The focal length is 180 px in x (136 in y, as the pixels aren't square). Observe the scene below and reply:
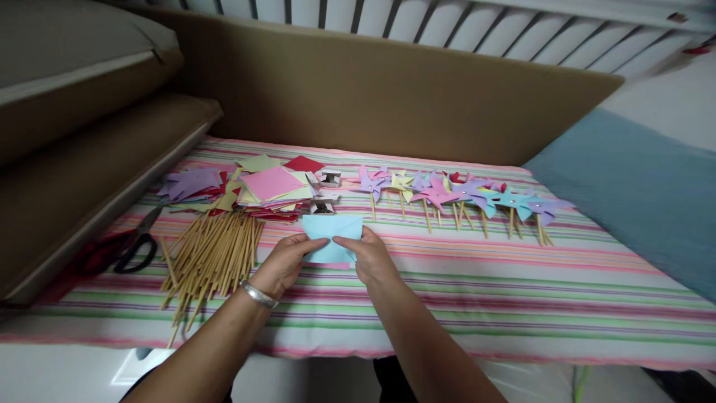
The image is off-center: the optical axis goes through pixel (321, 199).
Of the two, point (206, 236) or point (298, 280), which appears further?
point (206, 236)

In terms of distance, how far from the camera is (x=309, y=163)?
0.563m

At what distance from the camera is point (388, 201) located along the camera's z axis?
0.462 meters

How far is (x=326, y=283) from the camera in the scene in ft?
0.999

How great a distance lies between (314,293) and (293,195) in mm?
231

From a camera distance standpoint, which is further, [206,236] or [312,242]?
[206,236]

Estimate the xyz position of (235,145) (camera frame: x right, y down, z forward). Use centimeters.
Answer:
(-29.7, -24.8, 60.2)

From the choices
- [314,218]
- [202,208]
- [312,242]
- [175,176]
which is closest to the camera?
[312,242]

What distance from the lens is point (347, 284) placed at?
0.307m

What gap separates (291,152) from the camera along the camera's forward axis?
0.614m

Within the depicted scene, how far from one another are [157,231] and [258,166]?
0.979 ft

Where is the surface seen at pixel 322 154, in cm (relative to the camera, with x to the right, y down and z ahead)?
(0.3, -21.4, 62.6)

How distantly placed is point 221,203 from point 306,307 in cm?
31.5

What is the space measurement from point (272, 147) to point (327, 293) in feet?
1.924

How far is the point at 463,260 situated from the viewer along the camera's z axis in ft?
1.170

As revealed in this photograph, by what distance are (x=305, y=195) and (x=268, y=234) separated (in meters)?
0.131

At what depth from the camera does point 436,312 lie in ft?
0.916

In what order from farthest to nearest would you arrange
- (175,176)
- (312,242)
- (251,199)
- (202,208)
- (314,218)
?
(175,176) → (202,208) → (251,199) → (314,218) → (312,242)

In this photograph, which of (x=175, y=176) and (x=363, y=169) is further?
(x=363, y=169)

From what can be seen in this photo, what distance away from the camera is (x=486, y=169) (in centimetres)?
66.2

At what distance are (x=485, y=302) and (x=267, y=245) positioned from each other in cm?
40.2

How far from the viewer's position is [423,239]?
38.8 centimetres

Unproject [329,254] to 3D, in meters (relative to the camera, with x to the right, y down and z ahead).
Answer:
(0.012, 0.116, 0.282)
